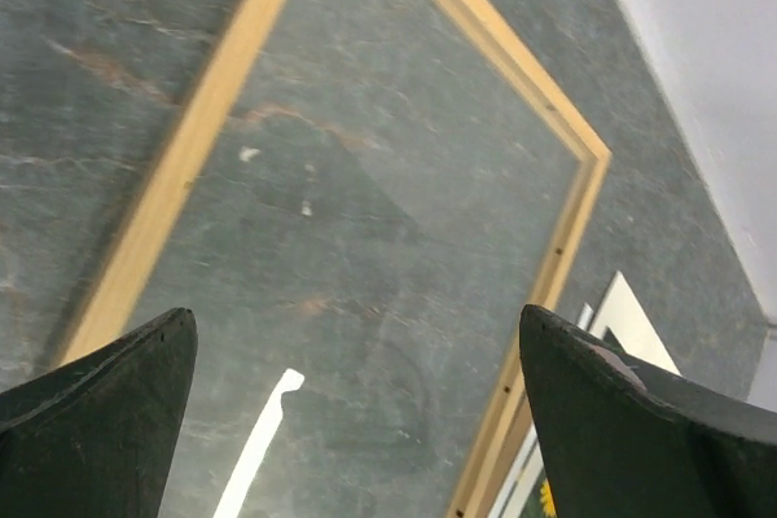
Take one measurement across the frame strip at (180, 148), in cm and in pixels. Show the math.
Physical size ≈ 2.0 cm
Edge pixels: (166, 141), (204, 160)
Apparent size = √((204 - 166)² + (160 - 141)²) = 42 px
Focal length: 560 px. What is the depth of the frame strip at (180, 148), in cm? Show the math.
Depth = focal length · physical size / apparent size = 560 · 2.0 / 42 = 26.7 cm
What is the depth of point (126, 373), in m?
0.10
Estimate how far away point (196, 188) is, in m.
0.28
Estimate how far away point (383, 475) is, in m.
0.39
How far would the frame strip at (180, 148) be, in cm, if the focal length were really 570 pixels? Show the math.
Depth = focal length · physical size / apparent size = 570 · 2.0 / 42 = 27.1 cm
